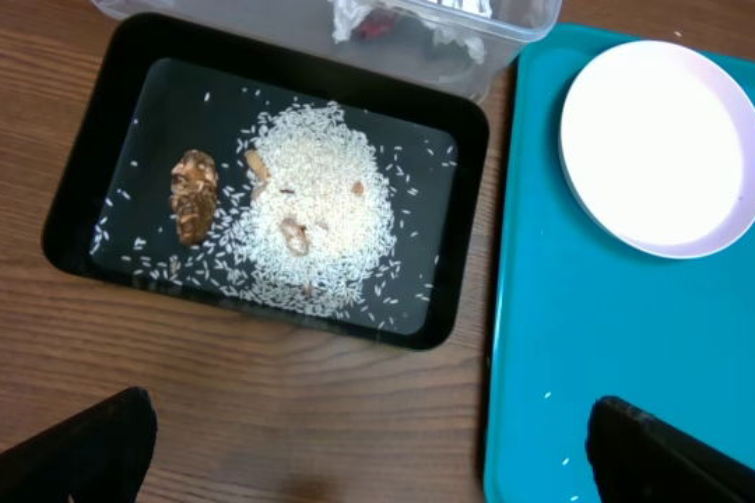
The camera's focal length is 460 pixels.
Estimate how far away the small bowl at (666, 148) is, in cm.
37.8
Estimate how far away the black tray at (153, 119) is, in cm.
31.2
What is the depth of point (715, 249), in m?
0.361
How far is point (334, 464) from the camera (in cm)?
32.0
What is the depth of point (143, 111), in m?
0.336
